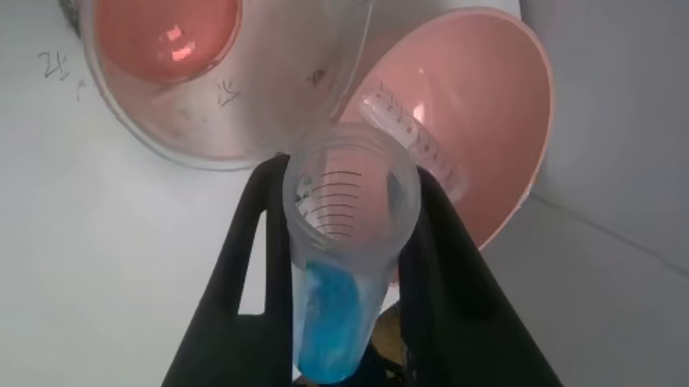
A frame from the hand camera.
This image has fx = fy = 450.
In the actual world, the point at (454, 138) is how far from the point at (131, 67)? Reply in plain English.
The estimated distance from the point at (131, 67) to the point at (454, 138) is 19.2 cm.
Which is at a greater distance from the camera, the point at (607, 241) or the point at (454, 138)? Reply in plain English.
Comparing the point at (454, 138) and the point at (607, 241), the more distant object is the point at (607, 241).
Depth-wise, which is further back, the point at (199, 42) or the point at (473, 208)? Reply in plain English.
Between the point at (473, 208) and the point at (199, 42), the one that lies farther from the camera is the point at (473, 208).
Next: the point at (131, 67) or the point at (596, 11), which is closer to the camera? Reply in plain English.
Of the point at (596, 11) and the point at (131, 67), the one nearer the lens is the point at (131, 67).
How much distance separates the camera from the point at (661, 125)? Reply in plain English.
Measured from the camera, the point at (661, 125) is 29.2 cm away.
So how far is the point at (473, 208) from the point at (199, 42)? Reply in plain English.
The distance of the point at (473, 208) from the point at (199, 42) is about 18.9 cm.
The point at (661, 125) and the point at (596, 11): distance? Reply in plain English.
Measured in 3D, the distance from the point at (661, 125) to the point at (596, 11) is 8.1 cm.
